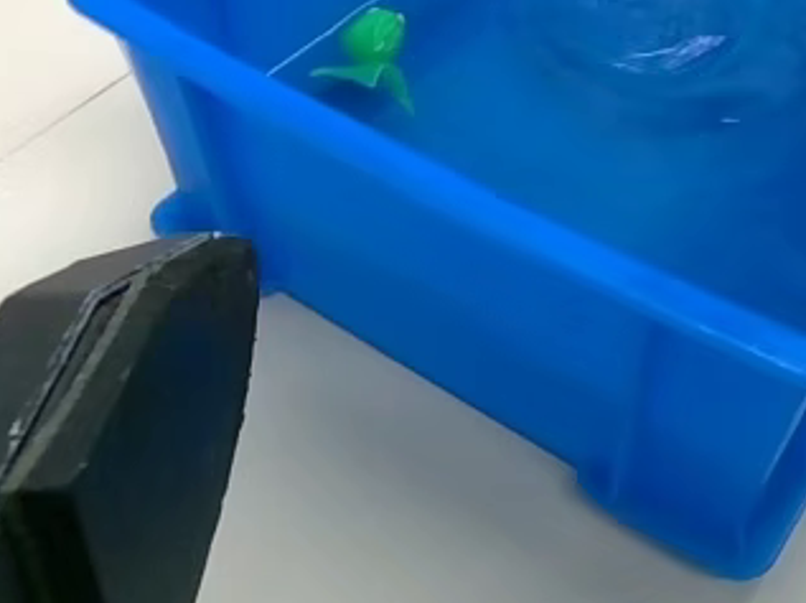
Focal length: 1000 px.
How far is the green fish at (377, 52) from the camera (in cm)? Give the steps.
Actual span ≈ 2.4 cm
Endpoints: (365, 85), (393, 11)
Apparent span = √((393 − 365)² + (85 − 11)²) = 79 px
Depth = focal length × actual span ÷ apparent span = 1000 × 2.4 ÷ 79 = 30.4 cm
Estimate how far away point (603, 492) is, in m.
0.230
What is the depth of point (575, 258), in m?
0.173
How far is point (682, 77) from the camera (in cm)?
30.2
